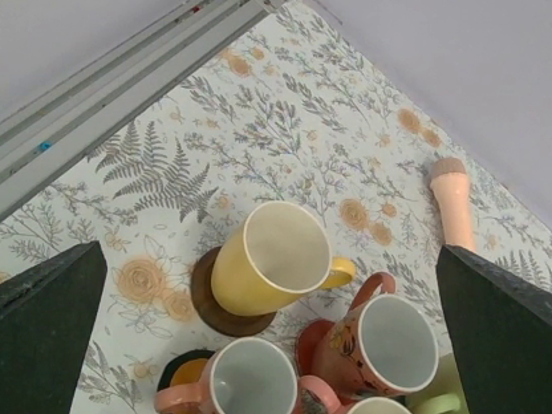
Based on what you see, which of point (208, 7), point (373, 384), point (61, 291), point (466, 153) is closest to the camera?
point (61, 291)

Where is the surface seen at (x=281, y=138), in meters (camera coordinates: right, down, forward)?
(0.007, -0.080, 0.663)

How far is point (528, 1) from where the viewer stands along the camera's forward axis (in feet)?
2.173

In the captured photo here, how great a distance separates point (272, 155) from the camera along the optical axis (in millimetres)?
644

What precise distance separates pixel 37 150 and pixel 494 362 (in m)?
0.510

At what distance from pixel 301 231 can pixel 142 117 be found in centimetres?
21.4

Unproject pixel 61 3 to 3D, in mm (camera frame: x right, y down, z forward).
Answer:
(-184, -175, 482)

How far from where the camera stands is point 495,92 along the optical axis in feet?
2.478

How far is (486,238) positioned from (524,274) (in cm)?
7.1

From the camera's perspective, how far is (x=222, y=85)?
657 mm

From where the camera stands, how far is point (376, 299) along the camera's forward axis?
1.591 ft

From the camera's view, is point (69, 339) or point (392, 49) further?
point (392, 49)

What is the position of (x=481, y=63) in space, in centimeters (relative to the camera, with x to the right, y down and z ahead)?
(26.9, -18.9, 74.0)

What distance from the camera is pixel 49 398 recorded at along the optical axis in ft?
0.378

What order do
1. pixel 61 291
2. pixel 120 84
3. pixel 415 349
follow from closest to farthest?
pixel 61 291, pixel 415 349, pixel 120 84

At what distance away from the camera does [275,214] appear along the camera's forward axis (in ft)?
1.599

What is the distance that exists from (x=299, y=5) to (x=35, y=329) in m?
0.751

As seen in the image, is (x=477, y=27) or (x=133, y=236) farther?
(x=477, y=27)

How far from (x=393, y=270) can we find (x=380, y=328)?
5.32 inches

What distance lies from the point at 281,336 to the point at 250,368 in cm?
9.1

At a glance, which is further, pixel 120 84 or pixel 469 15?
pixel 469 15

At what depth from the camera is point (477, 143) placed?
2.683ft

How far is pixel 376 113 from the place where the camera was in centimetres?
76.2
